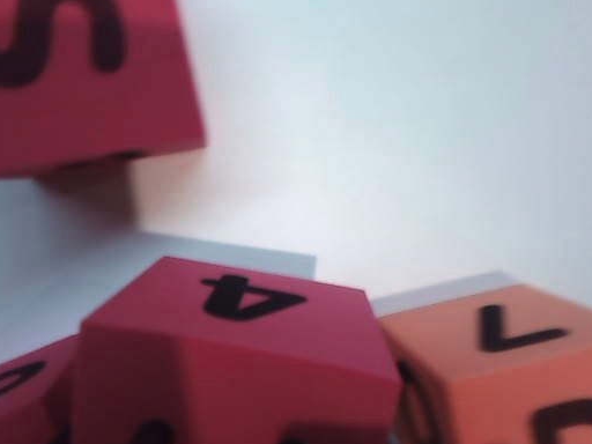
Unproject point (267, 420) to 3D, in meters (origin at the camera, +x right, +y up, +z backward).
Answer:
(-0.004, -0.030, -0.081)

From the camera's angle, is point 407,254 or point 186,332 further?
point 407,254

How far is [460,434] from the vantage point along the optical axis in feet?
0.377

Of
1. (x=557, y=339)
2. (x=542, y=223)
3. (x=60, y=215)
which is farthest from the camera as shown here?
(x=542, y=223)

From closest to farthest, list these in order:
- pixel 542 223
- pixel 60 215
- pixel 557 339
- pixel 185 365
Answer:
pixel 185 365 < pixel 557 339 < pixel 60 215 < pixel 542 223

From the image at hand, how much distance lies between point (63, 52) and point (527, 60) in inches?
5.30

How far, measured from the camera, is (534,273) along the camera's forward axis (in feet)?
0.558

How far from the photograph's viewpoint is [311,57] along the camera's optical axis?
0.500 ft

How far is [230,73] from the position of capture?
149mm

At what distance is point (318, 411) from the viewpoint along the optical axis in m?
0.081

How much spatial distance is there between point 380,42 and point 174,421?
0.120 m

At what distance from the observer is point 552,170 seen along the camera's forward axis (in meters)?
0.168

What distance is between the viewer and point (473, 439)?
0.379 ft

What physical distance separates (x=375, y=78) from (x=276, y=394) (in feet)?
0.347

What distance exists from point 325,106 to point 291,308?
0.073m

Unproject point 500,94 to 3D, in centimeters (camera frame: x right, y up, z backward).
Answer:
(6.3, 3.9, -16.3)

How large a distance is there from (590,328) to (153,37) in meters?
0.116

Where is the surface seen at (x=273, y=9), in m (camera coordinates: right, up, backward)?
(-0.006, 0.061, -0.149)

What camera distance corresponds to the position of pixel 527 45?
16.3cm

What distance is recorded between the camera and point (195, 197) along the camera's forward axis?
151 mm

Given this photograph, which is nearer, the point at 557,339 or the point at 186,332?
the point at 186,332

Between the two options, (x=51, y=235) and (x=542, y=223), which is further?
(x=542, y=223)

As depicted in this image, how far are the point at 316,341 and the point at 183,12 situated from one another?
0.104m
